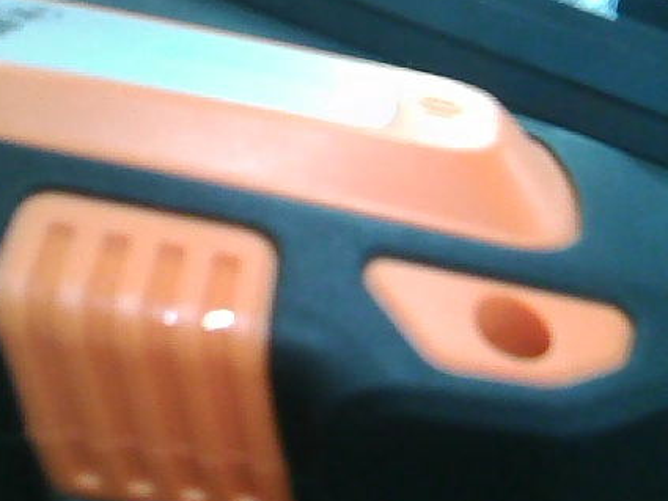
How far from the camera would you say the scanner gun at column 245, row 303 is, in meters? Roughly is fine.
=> 0.06
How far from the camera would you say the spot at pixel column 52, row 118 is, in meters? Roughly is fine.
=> 0.07
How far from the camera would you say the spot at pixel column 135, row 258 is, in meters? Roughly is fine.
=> 0.06
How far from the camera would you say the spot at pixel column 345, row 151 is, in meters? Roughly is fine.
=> 0.07
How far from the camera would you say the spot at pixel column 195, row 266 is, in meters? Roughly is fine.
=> 0.06
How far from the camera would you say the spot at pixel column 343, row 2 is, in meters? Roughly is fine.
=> 0.66
